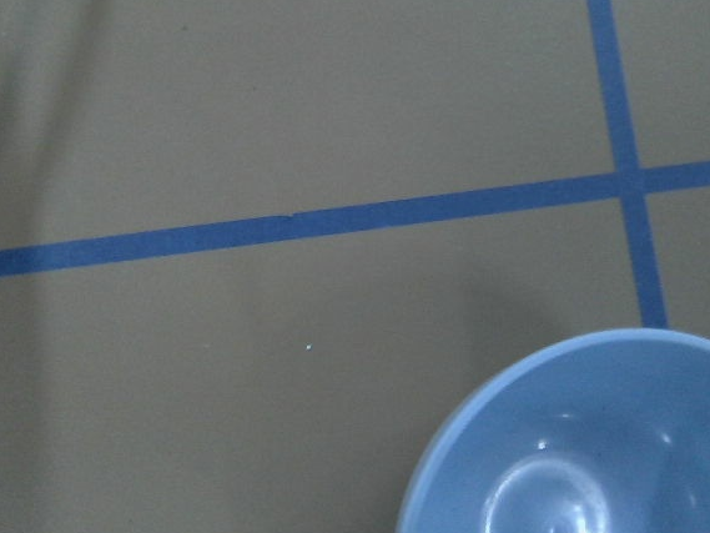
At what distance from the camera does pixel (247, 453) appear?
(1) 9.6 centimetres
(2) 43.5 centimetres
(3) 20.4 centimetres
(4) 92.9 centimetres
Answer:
(3)
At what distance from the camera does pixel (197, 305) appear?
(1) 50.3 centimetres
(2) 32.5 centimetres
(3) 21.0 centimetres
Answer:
(3)
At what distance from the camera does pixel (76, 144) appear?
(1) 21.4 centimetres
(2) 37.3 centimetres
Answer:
(1)
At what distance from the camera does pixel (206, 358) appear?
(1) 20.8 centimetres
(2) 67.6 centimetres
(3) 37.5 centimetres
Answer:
(1)
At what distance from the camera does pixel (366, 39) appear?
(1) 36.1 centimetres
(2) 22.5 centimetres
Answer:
(2)
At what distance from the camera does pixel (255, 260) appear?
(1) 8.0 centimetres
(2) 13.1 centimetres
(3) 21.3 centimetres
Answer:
(3)
